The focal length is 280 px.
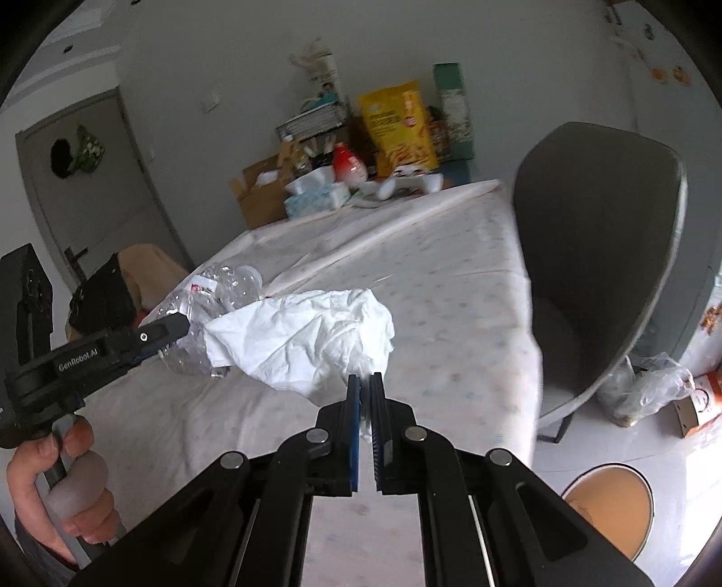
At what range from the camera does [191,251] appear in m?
1.68

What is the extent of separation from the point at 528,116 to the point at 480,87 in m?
0.19

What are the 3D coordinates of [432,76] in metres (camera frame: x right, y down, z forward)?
(0.246, -0.802, 0.678)

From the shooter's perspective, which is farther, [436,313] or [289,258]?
[289,258]

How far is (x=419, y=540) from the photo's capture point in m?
0.12

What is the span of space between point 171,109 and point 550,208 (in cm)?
181.8

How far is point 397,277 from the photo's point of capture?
13.20 inches

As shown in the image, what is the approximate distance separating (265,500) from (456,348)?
0.20 metres

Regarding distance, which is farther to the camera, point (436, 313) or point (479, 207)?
point (479, 207)

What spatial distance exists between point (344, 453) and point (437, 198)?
470 mm

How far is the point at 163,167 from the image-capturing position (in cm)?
125.5

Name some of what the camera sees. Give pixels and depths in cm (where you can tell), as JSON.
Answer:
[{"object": "round bin", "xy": [609, 510]}, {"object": "crumpled white tissue", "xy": [312, 339], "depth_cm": 11.9}, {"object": "grey chair", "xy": [600, 253]}, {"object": "plastic bag", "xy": [650, 389]}]

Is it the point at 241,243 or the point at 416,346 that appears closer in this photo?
the point at 416,346

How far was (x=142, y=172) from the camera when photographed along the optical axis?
1.28 m

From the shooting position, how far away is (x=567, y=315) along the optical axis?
0.54 metres

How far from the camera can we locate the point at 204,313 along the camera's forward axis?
177 mm

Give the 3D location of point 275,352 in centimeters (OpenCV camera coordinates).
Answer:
(-3.9, 1.9, 12.0)

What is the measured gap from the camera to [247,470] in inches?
2.39
